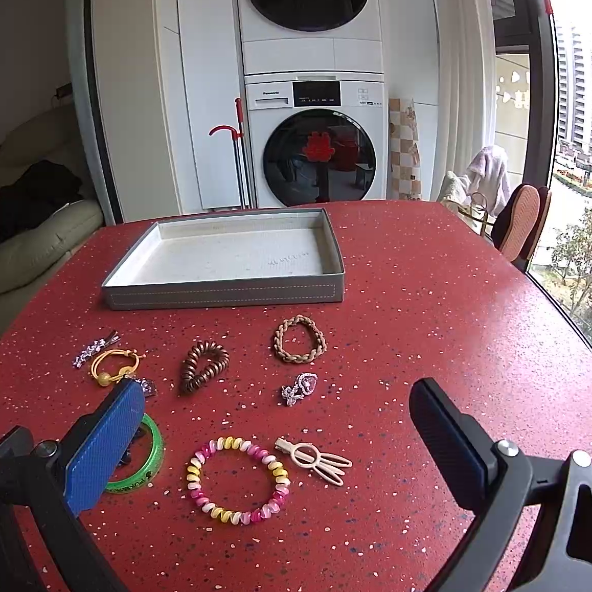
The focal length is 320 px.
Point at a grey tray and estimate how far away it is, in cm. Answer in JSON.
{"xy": [228, 293], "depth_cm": 34.4}
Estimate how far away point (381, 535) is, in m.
0.14
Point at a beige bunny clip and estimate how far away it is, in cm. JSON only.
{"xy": [316, 459], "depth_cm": 19.3}
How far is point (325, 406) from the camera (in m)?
0.24
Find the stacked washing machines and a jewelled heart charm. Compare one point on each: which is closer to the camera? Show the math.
Stacked washing machines: pixel (314, 142), depth ≈ 122.9 cm
Jewelled heart charm: pixel (299, 388), depth ≈ 24.3 cm
Compare the depths: 24.3 < 122.9
Closer to the camera: jewelled heart charm
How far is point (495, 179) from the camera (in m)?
0.73
